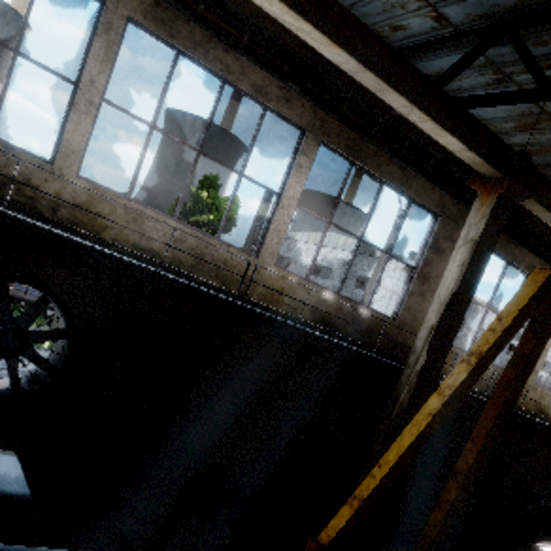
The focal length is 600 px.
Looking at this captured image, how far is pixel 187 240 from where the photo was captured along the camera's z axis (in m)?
11.7

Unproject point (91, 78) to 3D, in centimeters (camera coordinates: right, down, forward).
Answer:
(-291, -297, 1056)

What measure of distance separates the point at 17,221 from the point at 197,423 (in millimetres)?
5950

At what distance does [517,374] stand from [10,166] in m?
8.99

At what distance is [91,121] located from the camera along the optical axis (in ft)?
34.9

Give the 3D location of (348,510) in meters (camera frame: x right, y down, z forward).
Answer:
(1.27, 4.11, 9.91)

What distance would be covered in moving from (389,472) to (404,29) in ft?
25.5

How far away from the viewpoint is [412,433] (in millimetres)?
9865

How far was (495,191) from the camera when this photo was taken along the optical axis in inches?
442

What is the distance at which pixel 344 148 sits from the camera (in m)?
13.1

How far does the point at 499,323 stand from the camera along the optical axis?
389 inches

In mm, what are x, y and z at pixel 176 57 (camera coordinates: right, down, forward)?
(-1658, -3494, 11267)

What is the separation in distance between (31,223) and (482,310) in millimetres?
45570

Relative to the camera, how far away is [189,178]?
11633 mm

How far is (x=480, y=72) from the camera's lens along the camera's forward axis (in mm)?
12071

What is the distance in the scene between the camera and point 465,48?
11521 mm

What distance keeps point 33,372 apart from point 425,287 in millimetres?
9039
